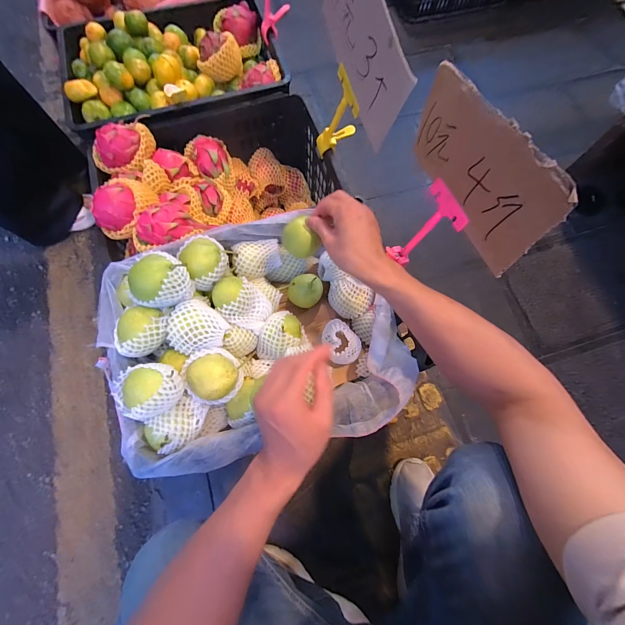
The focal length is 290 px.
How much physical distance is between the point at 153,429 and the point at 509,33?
1.98m

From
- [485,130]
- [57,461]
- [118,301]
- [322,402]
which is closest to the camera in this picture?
[322,402]

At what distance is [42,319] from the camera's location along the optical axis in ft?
2.97

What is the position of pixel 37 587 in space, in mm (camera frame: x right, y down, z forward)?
(-670, 669, 695)

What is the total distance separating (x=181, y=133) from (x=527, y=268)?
98.5 centimetres

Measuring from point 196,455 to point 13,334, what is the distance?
921 mm

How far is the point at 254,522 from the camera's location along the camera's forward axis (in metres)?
0.27

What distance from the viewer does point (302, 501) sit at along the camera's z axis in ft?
2.13

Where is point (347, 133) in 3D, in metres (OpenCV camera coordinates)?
(0.072, -0.370, 0.590)

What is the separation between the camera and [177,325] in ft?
1.41

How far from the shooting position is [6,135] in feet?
2.47

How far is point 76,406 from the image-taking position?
82.5 centimetres

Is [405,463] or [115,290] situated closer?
[115,290]

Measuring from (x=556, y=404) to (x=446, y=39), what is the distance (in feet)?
4.92

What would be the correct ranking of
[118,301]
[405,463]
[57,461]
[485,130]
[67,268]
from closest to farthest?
[485,130] < [118,301] < [405,463] < [57,461] < [67,268]

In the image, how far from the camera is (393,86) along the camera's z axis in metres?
0.37

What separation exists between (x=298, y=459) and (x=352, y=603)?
0.56 m

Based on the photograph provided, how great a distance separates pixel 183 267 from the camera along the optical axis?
0.43m

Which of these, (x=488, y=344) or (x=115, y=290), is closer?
(x=488, y=344)

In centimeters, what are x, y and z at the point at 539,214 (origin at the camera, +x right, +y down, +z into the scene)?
(22.7, -9.8, 28.5)

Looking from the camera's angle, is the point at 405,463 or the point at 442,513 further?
the point at 405,463

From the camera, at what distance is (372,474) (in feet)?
2.17

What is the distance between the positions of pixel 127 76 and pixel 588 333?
1.29 meters
